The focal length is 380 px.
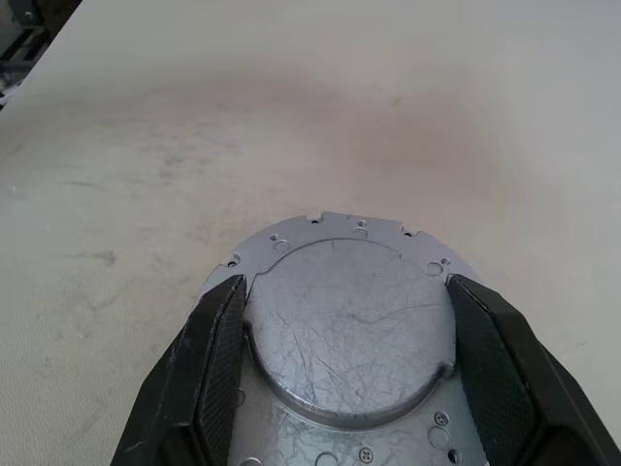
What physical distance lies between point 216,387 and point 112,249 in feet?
0.354

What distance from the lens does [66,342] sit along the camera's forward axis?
0.127m

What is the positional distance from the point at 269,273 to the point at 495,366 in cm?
6.0

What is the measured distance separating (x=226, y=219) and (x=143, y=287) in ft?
0.151

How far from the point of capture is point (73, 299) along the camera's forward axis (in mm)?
139

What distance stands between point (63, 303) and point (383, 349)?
11.6 cm

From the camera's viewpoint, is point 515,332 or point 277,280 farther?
point 277,280

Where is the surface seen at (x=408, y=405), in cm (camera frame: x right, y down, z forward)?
(2.2, 3.8, 8.4)

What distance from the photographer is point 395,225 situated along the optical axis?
12.1cm

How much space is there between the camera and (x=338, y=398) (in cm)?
8.4

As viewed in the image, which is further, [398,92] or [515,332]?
[398,92]

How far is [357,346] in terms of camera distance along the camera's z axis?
9.3 centimetres

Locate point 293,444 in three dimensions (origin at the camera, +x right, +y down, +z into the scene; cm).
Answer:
(-0.3, 4.6, 8.2)

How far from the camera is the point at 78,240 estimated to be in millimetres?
159

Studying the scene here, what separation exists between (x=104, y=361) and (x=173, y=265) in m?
0.043

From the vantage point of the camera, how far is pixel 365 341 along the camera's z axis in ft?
0.307

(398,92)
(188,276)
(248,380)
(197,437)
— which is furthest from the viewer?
(398,92)

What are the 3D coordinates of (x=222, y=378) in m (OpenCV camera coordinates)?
(-0.017, 0.029, 0.077)

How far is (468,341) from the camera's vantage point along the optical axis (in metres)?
0.089

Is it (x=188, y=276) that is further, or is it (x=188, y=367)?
(x=188, y=276)

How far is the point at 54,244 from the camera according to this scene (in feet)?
0.514

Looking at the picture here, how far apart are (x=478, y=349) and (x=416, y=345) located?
0.015 metres

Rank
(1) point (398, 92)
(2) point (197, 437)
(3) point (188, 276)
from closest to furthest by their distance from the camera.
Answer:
(2) point (197, 437)
(3) point (188, 276)
(1) point (398, 92)
